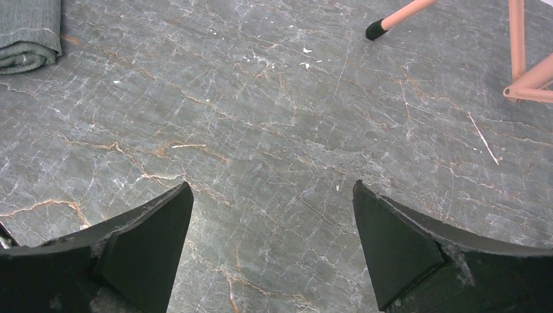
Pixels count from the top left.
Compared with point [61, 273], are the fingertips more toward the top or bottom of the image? Top.
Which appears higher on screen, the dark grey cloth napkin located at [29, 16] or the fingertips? The dark grey cloth napkin located at [29, 16].
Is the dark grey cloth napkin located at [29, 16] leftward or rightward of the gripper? Left.
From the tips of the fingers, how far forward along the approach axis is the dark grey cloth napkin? 23.5cm.
